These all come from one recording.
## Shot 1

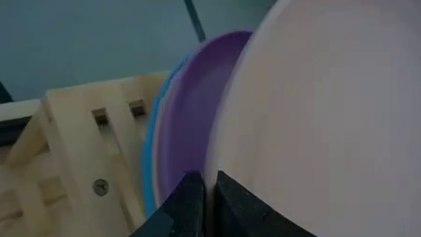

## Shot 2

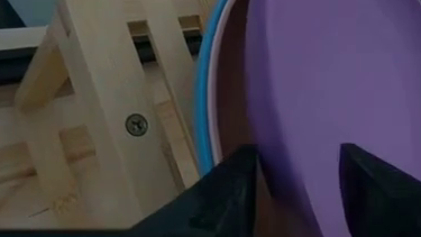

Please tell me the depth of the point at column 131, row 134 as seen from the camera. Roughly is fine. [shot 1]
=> roughly 0.17 metres
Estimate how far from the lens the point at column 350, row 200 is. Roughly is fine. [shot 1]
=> roughly 0.16 metres
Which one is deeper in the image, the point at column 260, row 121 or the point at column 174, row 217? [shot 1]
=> the point at column 260, row 121
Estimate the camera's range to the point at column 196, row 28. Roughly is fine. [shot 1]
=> roughly 1.64 metres
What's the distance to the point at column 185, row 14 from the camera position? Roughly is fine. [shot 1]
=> roughly 1.61 metres
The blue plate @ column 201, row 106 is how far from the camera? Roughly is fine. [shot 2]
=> roughly 0.12 metres
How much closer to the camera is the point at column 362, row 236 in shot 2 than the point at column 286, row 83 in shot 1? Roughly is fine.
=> 0.05 metres
